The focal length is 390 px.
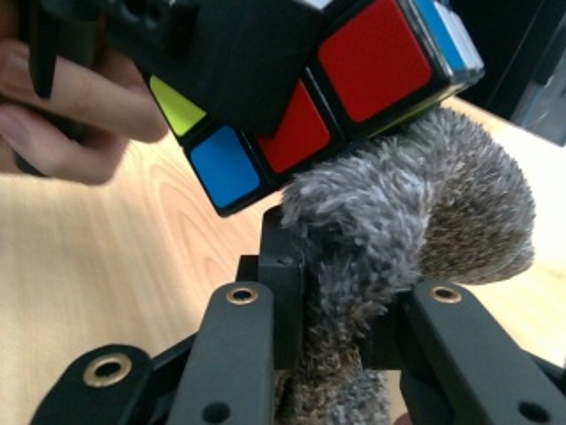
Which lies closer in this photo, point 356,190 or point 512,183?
point 356,190

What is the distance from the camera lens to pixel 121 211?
266 mm

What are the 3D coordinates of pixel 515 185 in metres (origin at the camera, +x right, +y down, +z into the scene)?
(0.066, -0.008, 0.107)

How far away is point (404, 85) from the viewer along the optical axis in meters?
0.085

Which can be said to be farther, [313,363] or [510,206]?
[510,206]

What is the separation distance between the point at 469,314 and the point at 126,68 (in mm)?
149

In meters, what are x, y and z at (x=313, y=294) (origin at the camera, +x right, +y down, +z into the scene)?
(0.007, 0.018, 0.082)

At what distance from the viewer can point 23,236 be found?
236mm

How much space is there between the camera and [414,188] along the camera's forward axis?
77 millimetres

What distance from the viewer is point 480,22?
3.920 ft

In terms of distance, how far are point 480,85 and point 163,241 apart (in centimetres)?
137.1

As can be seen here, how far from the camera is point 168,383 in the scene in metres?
0.068

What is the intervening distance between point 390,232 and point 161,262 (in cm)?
18.7

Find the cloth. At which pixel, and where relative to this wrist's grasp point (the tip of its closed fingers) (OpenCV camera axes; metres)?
[409,220], offset (0.014, -0.005, -0.037)

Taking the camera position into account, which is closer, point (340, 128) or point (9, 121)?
point (340, 128)

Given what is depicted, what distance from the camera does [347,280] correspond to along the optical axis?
7.7cm

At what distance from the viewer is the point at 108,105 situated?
5.52 inches
